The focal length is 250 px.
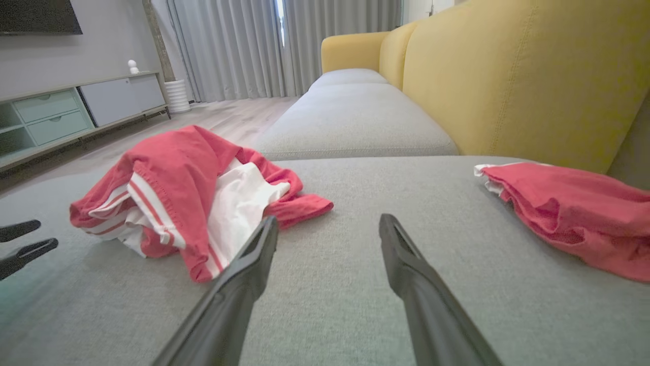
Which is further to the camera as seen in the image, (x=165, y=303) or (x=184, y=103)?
(x=184, y=103)

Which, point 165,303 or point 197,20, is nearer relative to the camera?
point 165,303

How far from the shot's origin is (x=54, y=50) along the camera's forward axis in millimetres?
1881

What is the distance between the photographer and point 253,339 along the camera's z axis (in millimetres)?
178

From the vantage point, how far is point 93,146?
2.082 meters

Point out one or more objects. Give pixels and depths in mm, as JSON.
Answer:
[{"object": "garment", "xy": [183, 188], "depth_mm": 219}, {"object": "yellow backrest", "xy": [508, 77], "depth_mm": 490}]

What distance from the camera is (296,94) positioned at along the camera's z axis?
140.20 inches

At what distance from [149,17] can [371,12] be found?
255.8 centimetres

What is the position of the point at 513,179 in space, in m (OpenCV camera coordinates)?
(0.201, -0.025, 0.263)

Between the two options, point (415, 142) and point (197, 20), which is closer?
point (415, 142)

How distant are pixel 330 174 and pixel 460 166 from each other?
210 mm

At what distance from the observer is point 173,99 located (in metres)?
2.926

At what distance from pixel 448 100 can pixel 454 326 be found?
2.740 ft

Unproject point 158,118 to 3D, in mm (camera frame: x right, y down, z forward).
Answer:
(-1918, -972, 2830)

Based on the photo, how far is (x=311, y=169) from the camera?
16.27 inches

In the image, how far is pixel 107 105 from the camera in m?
2.021

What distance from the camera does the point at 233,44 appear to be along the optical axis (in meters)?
3.311

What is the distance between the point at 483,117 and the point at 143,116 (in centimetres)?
333.1
